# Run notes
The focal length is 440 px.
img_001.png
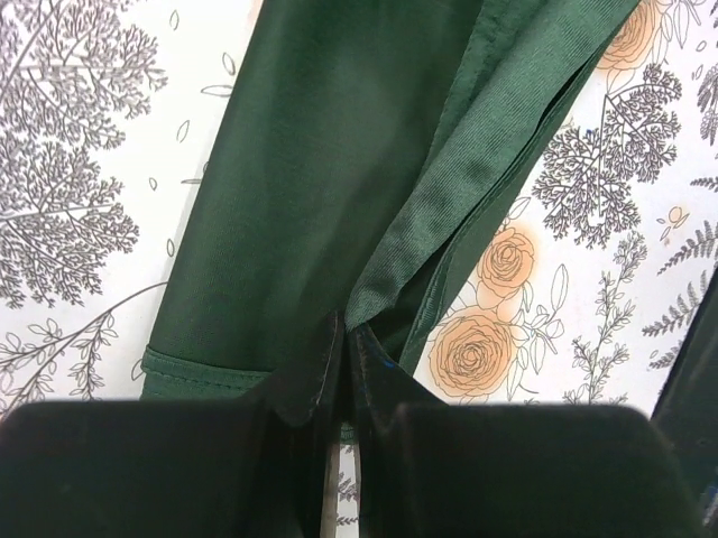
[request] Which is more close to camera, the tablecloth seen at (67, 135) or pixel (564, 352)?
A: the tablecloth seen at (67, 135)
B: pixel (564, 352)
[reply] A
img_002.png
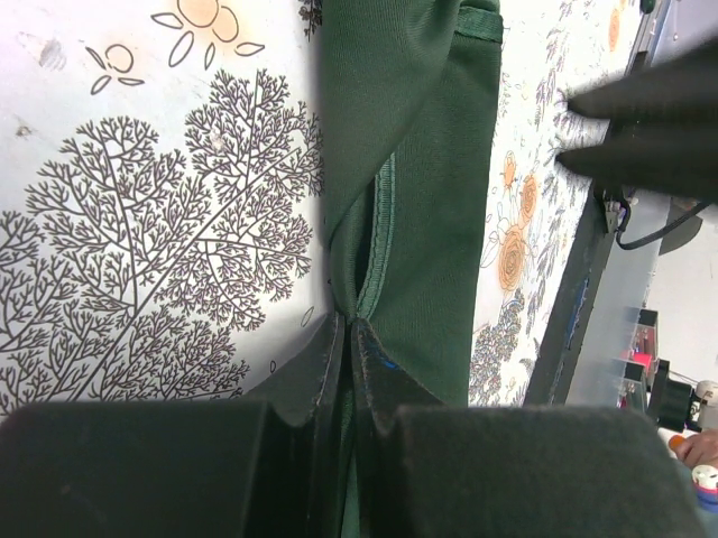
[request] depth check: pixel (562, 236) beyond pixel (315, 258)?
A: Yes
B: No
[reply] A
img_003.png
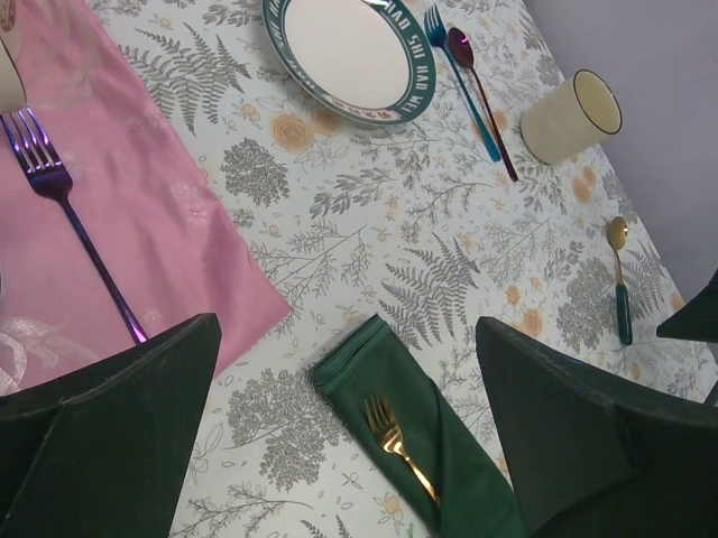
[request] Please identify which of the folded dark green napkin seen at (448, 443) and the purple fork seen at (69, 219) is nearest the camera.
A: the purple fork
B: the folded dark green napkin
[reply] A
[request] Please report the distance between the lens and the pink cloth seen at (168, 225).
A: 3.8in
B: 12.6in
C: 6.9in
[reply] B
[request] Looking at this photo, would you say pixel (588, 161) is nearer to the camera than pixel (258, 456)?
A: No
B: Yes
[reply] A
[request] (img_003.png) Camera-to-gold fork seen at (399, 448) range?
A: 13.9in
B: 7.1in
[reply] A
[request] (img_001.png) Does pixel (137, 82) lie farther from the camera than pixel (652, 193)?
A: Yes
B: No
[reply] B
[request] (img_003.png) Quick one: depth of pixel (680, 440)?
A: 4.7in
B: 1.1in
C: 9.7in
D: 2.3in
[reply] D
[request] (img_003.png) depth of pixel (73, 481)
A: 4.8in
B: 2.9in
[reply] B
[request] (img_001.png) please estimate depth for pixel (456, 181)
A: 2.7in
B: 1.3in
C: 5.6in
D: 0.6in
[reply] C
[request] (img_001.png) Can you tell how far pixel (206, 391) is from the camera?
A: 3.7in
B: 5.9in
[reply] B
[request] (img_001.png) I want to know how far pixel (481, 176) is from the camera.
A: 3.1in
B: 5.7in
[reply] B
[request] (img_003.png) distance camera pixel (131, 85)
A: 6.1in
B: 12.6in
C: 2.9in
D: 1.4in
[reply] B
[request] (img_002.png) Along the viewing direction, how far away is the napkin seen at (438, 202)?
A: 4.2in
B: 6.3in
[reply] B
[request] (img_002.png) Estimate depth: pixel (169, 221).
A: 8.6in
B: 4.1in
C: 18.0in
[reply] B
